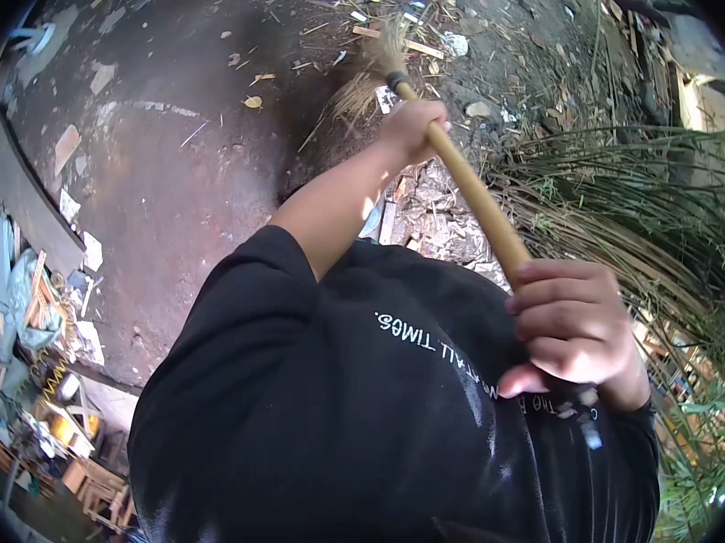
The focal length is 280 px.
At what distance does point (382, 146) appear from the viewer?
1.222 ft

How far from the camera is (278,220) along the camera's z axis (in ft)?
1.013

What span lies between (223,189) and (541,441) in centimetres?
135.0

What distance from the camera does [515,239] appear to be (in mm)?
216

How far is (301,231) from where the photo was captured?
31.1 centimetres

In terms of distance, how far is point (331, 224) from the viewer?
32.7 cm

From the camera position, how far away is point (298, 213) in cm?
31.5

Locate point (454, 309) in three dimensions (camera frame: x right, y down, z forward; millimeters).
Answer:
(89, 36, 259)

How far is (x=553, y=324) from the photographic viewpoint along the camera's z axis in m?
0.145

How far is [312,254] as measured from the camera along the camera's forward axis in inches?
12.36

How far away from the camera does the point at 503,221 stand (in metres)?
0.232

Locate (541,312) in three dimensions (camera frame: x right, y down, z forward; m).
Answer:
(0.118, 0.026, 0.155)

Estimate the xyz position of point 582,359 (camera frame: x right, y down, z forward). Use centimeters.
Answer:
(13.0, 5.1, 12.1)
